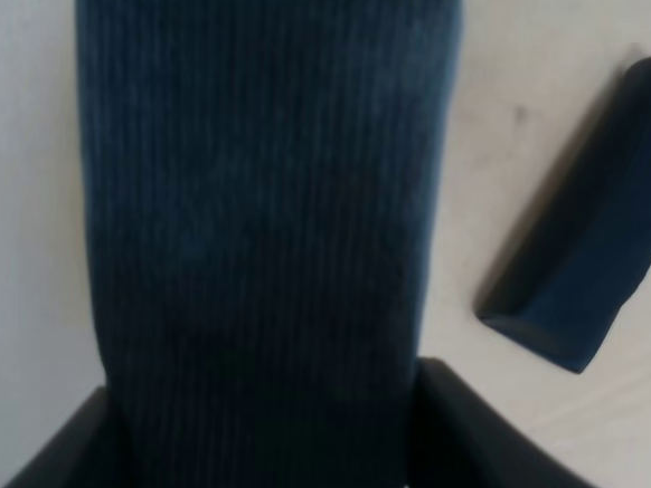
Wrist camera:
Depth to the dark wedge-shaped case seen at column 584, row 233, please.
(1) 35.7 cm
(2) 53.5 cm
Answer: 1
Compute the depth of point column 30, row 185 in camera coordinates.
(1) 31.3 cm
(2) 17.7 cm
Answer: 1
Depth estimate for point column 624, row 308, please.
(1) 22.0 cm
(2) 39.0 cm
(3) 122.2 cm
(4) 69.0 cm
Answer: 2
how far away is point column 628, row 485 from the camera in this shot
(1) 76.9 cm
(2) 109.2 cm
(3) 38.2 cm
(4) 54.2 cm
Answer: 3
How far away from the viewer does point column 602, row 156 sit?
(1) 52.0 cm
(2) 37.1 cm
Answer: 2
